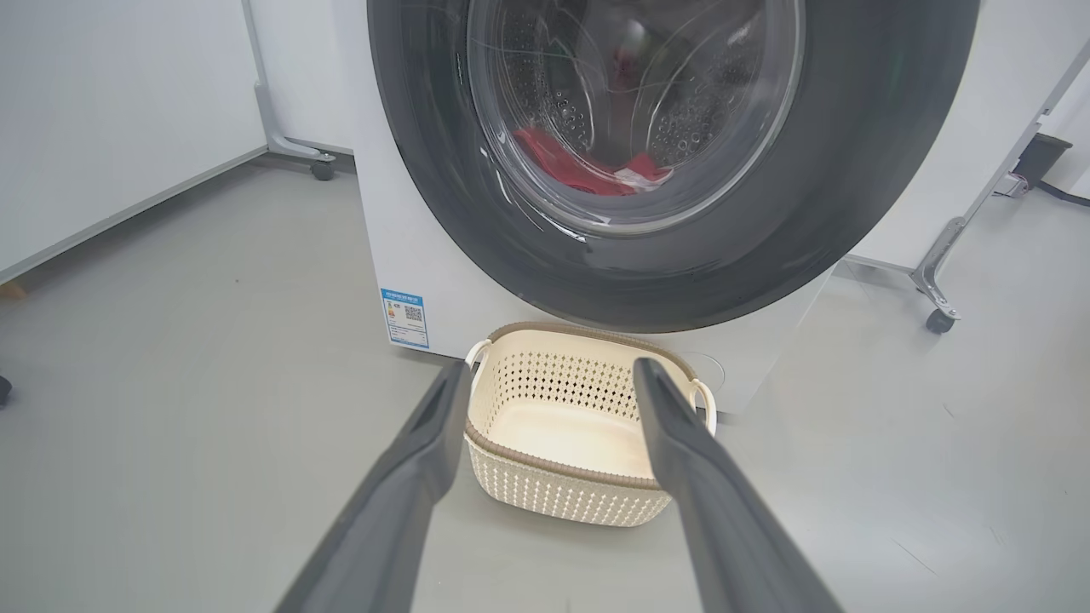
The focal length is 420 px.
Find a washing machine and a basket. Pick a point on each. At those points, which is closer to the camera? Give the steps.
Washing machine: pixel (637, 156), depth: about 49.4 cm
Basket: pixel (554, 431), depth: about 60.7 cm
Comparison: 49.4 < 60.7
Closer to the camera: washing machine
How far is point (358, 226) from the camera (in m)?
0.982
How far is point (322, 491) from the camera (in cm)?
50.0
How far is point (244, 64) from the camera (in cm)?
96.5
